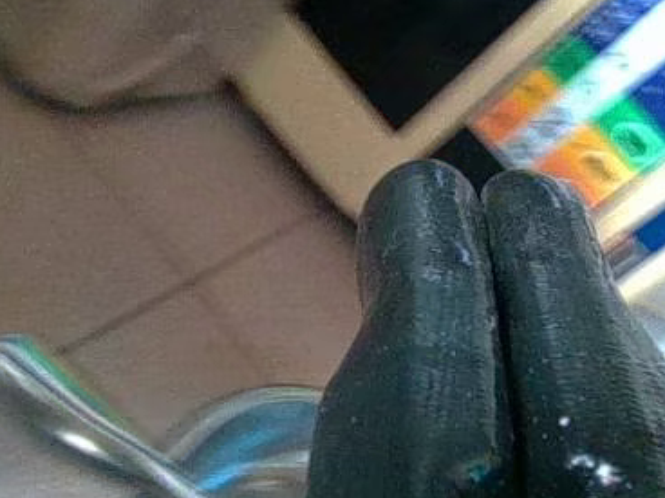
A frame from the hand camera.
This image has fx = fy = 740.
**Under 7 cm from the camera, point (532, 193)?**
no

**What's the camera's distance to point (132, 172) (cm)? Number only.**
28.5

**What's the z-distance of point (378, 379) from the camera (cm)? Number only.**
6.4

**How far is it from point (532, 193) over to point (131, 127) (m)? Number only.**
0.240

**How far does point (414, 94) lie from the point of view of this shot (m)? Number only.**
0.325

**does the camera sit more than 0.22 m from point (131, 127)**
yes

